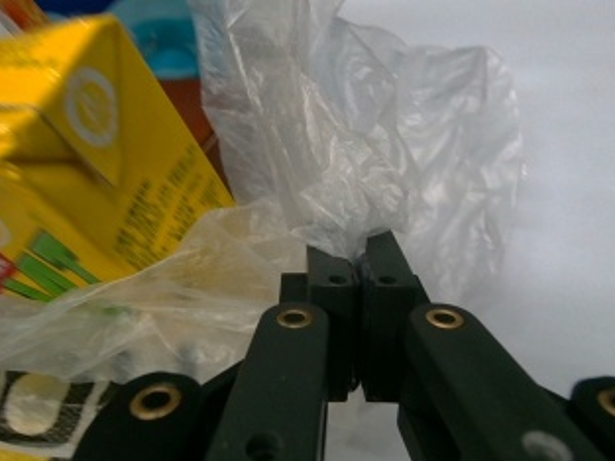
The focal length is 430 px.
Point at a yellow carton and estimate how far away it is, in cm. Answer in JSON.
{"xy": [55, 181], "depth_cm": 7.8}
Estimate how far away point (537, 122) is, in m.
0.18
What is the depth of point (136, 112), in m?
0.10
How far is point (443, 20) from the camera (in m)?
0.24
